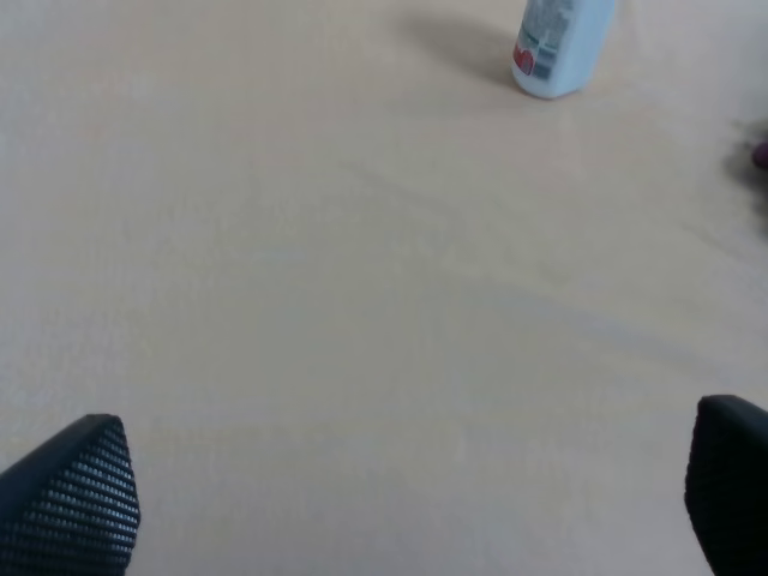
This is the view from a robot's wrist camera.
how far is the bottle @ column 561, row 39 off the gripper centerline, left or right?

11.7 cm right

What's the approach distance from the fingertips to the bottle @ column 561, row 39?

41.6 cm

